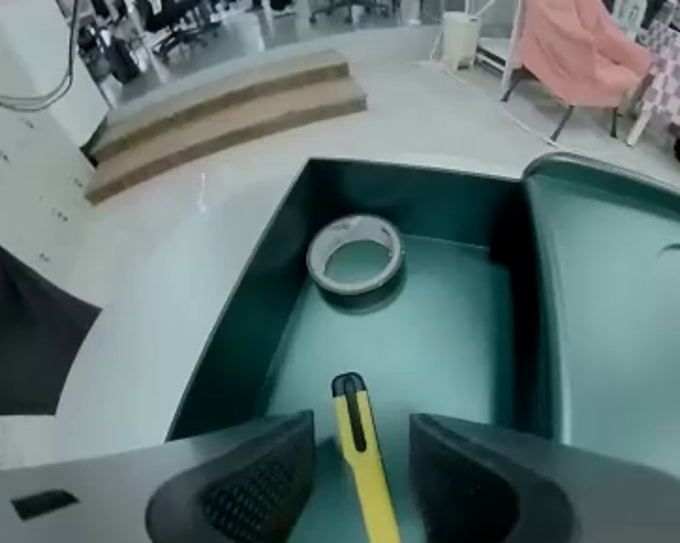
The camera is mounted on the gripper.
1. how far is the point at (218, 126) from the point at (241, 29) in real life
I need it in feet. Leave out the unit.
7.1
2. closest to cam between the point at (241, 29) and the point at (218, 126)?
point at (218, 126)
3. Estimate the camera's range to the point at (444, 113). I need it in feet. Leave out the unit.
6.7
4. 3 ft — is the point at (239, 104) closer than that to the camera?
No
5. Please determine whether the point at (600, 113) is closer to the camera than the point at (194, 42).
Yes
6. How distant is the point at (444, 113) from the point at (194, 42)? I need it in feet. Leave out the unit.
11.0
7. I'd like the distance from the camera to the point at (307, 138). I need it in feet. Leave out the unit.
6.7
